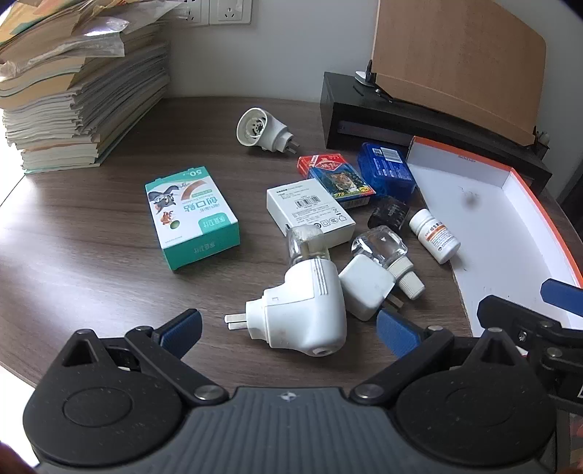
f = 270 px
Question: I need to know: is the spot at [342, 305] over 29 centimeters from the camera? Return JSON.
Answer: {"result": false}

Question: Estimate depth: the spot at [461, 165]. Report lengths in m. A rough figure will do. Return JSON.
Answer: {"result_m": 0.37}

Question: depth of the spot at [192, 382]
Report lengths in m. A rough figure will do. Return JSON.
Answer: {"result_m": 0.06}

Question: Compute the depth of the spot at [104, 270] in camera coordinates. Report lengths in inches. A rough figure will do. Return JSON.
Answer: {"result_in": 9}

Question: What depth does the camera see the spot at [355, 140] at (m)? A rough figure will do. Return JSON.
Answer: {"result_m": 0.41}

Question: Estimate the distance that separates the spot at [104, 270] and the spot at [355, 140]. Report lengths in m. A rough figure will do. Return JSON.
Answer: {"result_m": 0.40}

